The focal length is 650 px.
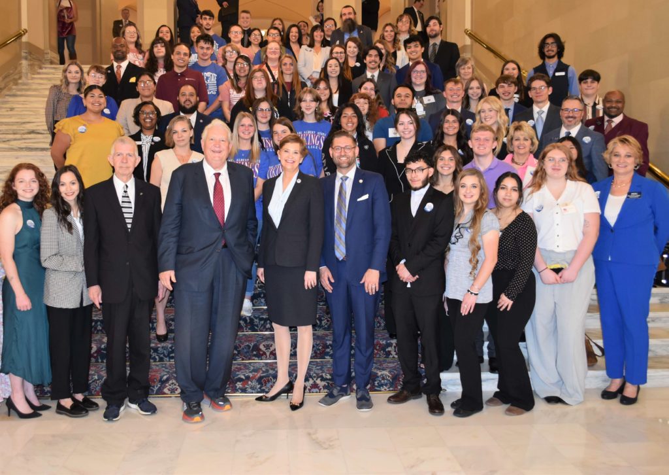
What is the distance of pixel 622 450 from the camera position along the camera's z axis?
3.79 metres

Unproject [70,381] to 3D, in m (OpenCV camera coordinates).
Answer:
(-1.84, 1.00, 4.50)

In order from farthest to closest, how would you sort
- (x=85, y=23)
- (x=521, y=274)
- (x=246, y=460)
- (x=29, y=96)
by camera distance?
1. (x=85, y=23)
2. (x=29, y=96)
3. (x=521, y=274)
4. (x=246, y=460)

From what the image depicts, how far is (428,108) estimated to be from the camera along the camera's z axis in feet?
22.3

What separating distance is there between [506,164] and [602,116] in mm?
2271

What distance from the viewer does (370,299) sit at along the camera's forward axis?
4.43 m

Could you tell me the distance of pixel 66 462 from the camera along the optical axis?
359 centimetres

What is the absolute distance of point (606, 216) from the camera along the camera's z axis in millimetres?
4711

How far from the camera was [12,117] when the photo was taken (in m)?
9.11

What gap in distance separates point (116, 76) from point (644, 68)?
625cm

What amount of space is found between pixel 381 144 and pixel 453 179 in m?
1.40

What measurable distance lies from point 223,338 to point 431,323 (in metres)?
1.40

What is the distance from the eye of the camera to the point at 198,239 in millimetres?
4168

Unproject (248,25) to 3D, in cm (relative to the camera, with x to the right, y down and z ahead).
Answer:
(-140, -346, 1055)

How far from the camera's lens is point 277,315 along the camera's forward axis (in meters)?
4.33

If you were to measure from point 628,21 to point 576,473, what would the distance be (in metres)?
6.55

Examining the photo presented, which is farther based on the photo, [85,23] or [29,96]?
[85,23]

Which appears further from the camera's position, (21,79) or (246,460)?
(21,79)

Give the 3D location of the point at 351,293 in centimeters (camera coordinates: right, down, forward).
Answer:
(12, 38, 442)

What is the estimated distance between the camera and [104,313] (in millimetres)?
4191

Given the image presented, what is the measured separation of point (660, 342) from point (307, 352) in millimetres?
3186

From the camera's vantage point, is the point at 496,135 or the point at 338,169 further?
the point at 496,135

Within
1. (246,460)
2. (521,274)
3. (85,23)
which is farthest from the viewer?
(85,23)
